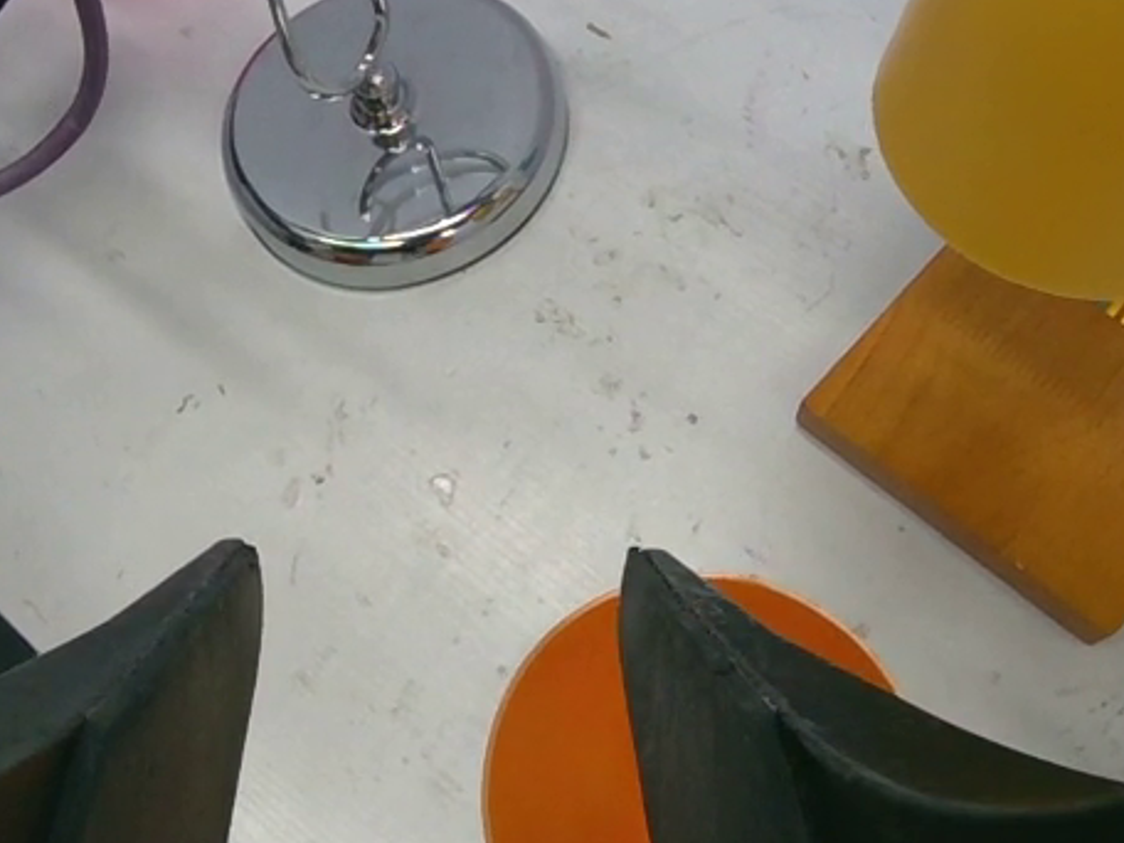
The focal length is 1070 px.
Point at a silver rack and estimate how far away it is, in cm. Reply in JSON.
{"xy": [390, 158], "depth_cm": 43.5}
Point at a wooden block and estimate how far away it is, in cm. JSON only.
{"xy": [1063, 435], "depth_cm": 35.0}
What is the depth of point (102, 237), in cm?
47.1
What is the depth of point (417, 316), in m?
0.430
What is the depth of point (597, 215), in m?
0.433
